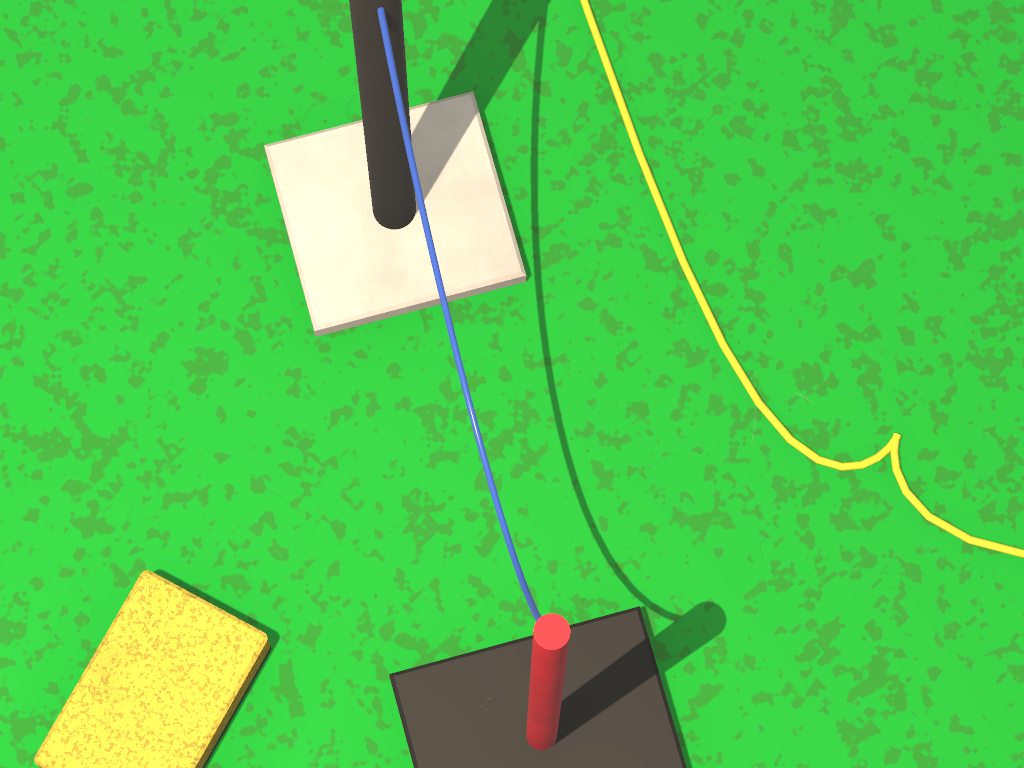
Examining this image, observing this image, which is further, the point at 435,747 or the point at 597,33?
the point at 597,33

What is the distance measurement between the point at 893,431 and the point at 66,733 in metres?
0.43

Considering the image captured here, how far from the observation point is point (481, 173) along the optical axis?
65.91 inches

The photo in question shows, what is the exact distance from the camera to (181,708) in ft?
5.21

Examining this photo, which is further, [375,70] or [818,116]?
[818,116]

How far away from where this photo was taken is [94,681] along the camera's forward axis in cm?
159.2

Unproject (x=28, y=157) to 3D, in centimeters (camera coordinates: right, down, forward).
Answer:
(-24.7, -11.6, 169.1)

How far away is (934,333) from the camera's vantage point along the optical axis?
167.0cm

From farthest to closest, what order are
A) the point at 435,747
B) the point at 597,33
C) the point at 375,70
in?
the point at 597,33
the point at 435,747
the point at 375,70

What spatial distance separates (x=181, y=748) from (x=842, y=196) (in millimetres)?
437

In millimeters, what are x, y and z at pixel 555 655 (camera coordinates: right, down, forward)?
(18, 111, 1347)

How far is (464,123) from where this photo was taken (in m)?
1.68

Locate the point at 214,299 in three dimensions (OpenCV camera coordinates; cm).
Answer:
(-15.0, -4.3, 167.2)

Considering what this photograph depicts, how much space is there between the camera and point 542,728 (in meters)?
1.53

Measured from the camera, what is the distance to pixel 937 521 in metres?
1.64

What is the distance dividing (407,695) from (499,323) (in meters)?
0.20

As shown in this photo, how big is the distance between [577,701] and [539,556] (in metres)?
0.08

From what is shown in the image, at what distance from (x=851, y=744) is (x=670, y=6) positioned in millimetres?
393

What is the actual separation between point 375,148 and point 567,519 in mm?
222

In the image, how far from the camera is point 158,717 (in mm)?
1588

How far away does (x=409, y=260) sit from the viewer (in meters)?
1.66

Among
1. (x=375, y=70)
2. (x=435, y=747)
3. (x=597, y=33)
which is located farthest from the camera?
(x=597, y=33)

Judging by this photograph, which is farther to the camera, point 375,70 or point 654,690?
point 654,690
